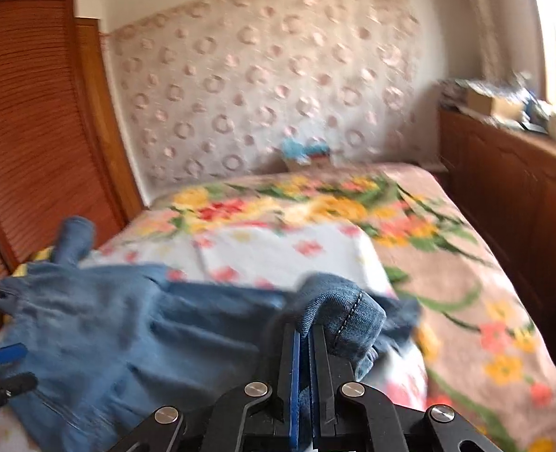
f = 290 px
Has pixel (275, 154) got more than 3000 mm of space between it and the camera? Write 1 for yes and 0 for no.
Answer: 0
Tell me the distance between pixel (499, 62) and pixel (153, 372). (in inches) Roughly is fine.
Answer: 84
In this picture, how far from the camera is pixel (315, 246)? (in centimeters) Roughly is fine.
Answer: 46
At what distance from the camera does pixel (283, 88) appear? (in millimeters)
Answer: 1884
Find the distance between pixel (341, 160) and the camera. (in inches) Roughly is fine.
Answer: 81
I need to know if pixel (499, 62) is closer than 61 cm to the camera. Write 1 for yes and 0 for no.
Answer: 0
